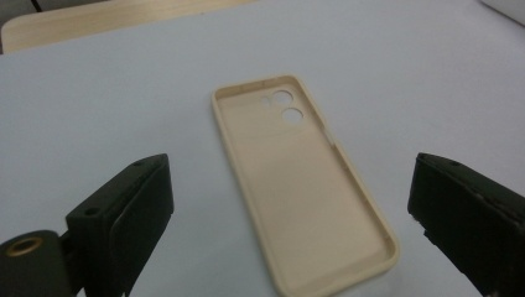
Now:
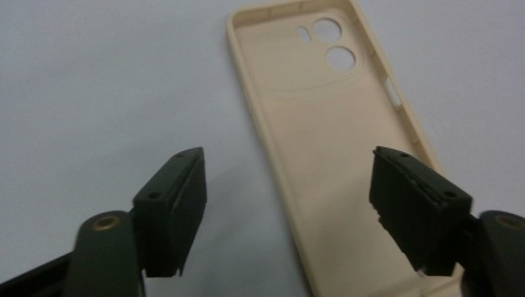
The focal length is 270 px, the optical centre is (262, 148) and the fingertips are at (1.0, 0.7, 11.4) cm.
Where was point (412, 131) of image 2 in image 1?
[343, 162]
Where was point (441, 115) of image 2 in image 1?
[366, 150]
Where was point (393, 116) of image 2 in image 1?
[330, 153]
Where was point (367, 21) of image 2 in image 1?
[307, 90]
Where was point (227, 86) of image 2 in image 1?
[210, 137]
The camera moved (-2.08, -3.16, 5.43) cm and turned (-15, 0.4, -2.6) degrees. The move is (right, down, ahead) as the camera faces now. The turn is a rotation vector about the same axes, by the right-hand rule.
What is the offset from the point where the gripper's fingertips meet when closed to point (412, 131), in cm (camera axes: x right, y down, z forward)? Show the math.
Match in image 1: (343, 162)
Lens distortion: small
Corrected for the turn = (343, 162) rotated by (15, -0.4, 2.6) degrees = (343, 94)
Parallax in x = 343 - 412 = -69 px
Pixels from centre = 343 - 262 = 81 px
Depth = (focal length * move right - pixels from centre * move ahead) / parallax = (270 * (-2.08) - 81 * 5.43) / (-69) = (-561.6 - 439.83) / (-69) = -1001.43 / (-69) = 14.5 cm
Right of the camera = (x - centre x) * depth / focal length = (412 - 262) * 14.5 / 270 = 8.1 cm
Down from the camera = (y - centre y) * depth / focal length = (131 - 148) * 14.5 / 270 = -0.9 cm
From the fingertips = (right, down, depth) - fingertips = (8.1, -0.9, 14.5) - (1.0, 0.7, 11.4) = (7.1, -1.6, 3.1) cm
Between the fingers? no
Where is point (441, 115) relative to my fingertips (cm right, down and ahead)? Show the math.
Match in image 1: (366, 150)
Lens distortion: small
Corrected for the turn = (366, 150) rotated by (15, -0.4, 2.6) degrees = (368, 83)
Parallax in x = 368 - 441 = -73 px
Pixels from centre = 368 - 262 = 106 px
Depth = (focal length * move right - pixels from centre * move ahead) / parallax = (270 * (-2.08) - 106 * 5.43) / (-73) = (-561.6 - 575.58) / (-73) = -1137.18 / (-73) = 15.6 cm
Right of the camera = (x - centre x) * depth / focal length = (441 - 262) * 15.6 / 270 = 10.3 cm
Down from the camera = (y - centre y) * depth / focal length = (115 - 148) * 15.6 / 270 = -1.9 cm
From the fingertips = (right, down, depth) - fingertips = (10.3, -1.9, 15.6) - (1.0, 0.7, 11.4) = (9.3, -2.6, 4.2) cm
Between the fingers? no
